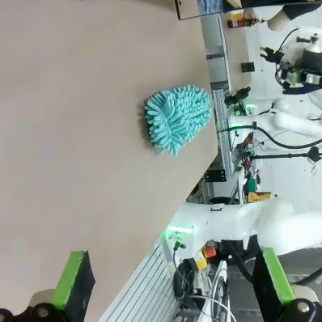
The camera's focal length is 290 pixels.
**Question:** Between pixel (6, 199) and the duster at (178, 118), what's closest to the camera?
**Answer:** pixel (6, 199)

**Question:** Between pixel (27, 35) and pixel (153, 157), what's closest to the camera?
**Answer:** pixel (27, 35)

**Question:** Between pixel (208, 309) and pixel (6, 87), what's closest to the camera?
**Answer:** pixel (6, 87)

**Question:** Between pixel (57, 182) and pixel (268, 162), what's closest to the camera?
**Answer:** pixel (57, 182)

